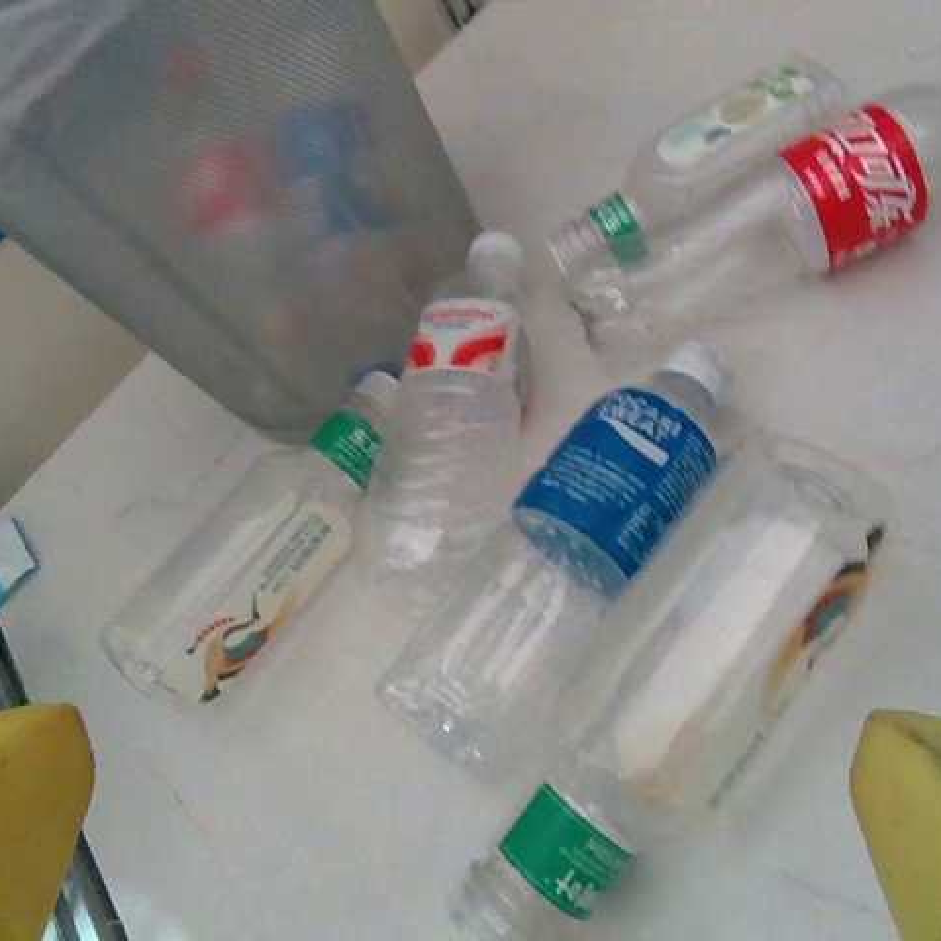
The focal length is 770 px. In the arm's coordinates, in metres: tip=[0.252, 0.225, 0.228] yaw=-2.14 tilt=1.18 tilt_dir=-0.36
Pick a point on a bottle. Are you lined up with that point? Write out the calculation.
Bottle: at (475, 681)
Spot straight below the gripper: below the picture
Error right in the picture: about -0.075 m
Error up in the picture: about 0.082 m
Picture right, in the arm's axes = (cos(yaw), sin(yaw)) = (cos(-2.14), sin(-2.14)) = (-0.539, -0.842)
Picture up, in the arm's axes = (-sin(yaw), cos(yaw)) = (0.842, -0.539)
Move = error right * picture right + error up * picture up = -0.075 * (-0.539, -0.842) + 0.082 * (0.842, -0.539) = (0.109, 0.019) m
New position = tip + move = (0.252, 0.225) + (0.109, 0.019) = (0.361, 0.244) m
Length of the move = sqrt(0.109^2 + 0.019^2) = 0.111 m
Lined up (within 0.02 m)? 0.111 >= 0.02, so no
